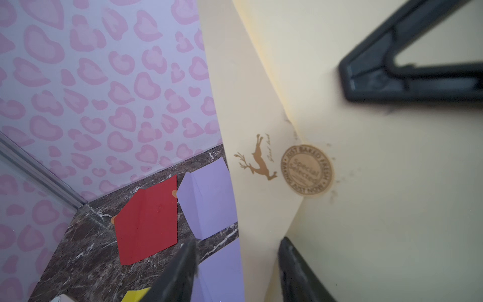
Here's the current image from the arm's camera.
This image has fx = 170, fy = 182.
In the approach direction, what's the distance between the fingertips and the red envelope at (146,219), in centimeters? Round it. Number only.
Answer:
26
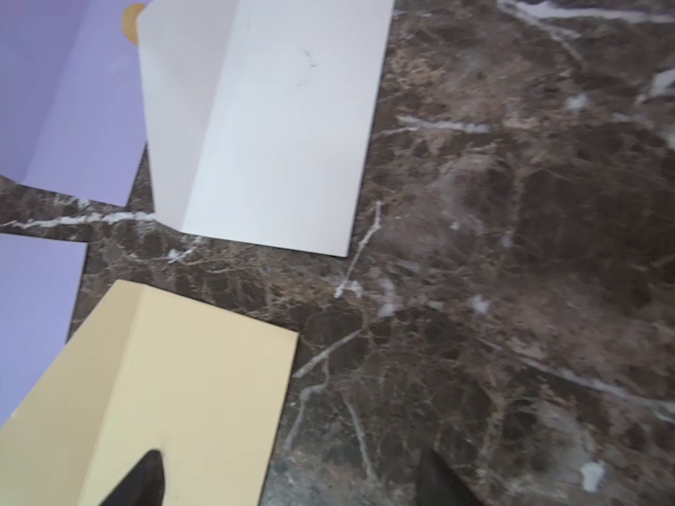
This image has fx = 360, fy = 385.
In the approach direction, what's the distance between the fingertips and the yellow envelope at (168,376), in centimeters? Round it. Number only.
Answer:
10
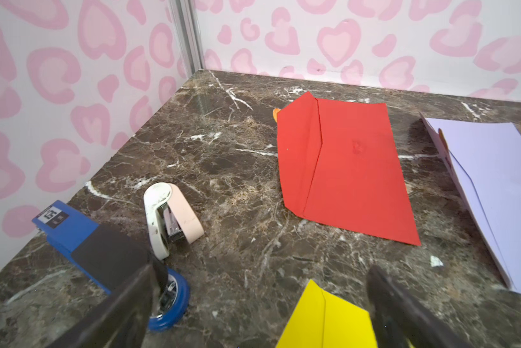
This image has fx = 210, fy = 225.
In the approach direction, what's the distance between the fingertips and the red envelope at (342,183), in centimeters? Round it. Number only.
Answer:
14
